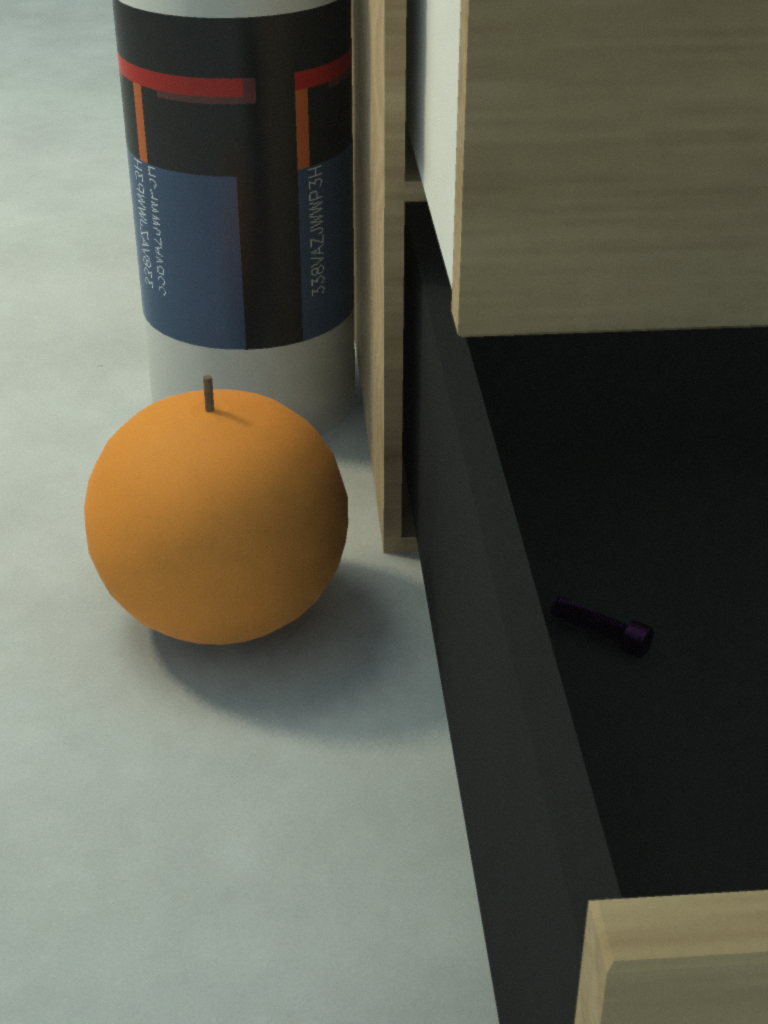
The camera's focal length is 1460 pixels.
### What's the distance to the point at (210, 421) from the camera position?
0.394 meters

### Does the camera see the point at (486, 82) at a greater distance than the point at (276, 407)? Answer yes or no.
no

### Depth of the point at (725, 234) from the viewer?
0.306 meters

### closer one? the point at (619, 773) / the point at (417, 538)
the point at (619, 773)

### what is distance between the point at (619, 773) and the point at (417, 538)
0.117 meters

